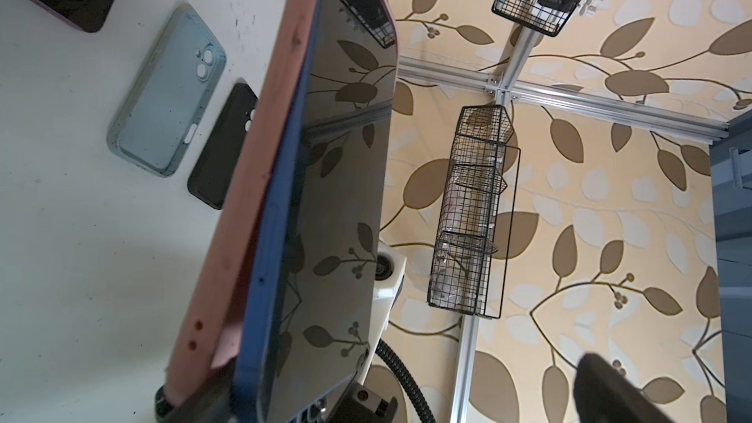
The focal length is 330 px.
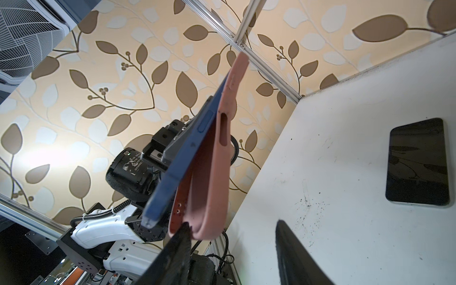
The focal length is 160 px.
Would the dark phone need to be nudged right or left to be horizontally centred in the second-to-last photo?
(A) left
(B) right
B
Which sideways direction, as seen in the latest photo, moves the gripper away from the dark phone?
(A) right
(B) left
B
